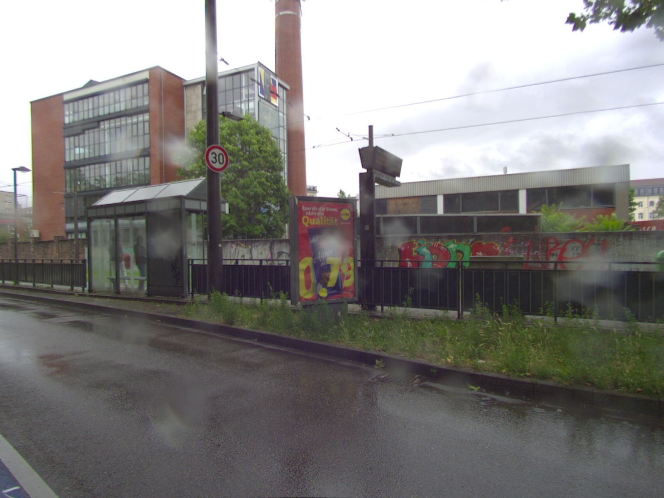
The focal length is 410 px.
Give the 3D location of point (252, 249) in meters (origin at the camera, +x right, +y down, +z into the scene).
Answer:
(-4.05, 0.02, 20.74)

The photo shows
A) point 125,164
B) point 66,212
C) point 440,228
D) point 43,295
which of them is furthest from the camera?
point 66,212

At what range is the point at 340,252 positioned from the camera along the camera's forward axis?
753 cm

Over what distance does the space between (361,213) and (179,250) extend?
16.5 feet

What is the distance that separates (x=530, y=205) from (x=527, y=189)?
2.73ft

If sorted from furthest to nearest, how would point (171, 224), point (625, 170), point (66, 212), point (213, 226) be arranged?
point (66, 212) → point (213, 226) → point (625, 170) → point (171, 224)

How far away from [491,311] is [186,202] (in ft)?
25.0

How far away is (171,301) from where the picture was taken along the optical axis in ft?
33.5

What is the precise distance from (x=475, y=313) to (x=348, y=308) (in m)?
2.18

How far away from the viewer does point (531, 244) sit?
16257mm

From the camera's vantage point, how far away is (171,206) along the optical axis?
10.4 metres

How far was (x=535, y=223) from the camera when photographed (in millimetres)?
19042

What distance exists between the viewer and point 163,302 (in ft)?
33.8

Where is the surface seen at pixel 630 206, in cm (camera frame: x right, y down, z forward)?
(1379, -193, 2015)

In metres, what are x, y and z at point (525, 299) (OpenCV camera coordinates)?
(3.10, 0.79, 6.89)

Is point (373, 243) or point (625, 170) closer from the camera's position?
point (373, 243)

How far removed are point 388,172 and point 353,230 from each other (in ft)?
6.57

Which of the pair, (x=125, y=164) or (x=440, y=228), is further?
(x=125, y=164)

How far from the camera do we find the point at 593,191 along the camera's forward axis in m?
24.1

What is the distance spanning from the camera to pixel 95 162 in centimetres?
3964

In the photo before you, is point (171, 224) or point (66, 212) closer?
point (171, 224)

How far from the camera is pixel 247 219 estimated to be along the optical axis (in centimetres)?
3591

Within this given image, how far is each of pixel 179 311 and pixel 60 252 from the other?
27.6 metres
